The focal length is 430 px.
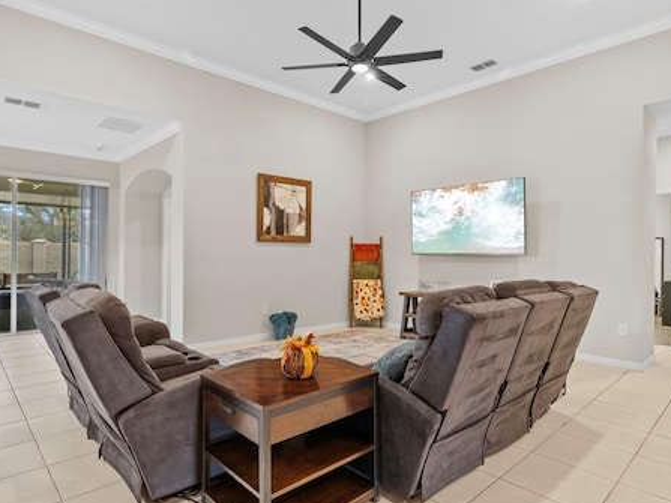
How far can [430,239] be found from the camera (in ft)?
19.9

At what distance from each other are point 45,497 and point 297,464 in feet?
4.34

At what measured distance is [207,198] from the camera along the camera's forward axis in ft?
16.9

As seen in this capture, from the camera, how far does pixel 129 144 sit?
619 cm

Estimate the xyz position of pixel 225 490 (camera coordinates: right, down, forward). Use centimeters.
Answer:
(-54, 117, 206)

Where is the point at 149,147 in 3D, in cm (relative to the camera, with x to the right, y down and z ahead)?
(-261, -145, 594)

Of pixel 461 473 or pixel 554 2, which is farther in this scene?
pixel 554 2

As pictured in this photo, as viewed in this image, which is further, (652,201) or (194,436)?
(652,201)

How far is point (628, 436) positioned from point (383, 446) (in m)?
1.90

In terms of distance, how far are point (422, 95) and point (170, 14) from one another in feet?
11.6

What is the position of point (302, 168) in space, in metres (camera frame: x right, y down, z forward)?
(-0.48, -1.19, 6.16)

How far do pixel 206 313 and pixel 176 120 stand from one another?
229 centimetres

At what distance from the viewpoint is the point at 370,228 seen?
7073mm

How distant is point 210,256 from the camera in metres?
5.18

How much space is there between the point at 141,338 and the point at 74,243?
4.56 m

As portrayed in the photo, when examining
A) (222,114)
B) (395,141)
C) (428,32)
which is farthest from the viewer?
(395,141)

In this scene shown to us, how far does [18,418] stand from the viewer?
3.08 meters

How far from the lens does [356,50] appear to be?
3.54 metres

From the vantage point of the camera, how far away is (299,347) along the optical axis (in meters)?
1.95

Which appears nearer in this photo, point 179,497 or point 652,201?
point 179,497

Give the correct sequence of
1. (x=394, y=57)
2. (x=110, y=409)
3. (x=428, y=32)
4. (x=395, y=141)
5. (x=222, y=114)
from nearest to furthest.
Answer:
(x=110, y=409) → (x=394, y=57) → (x=428, y=32) → (x=222, y=114) → (x=395, y=141)

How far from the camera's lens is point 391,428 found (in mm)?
2033

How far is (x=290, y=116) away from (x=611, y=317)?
4.68m
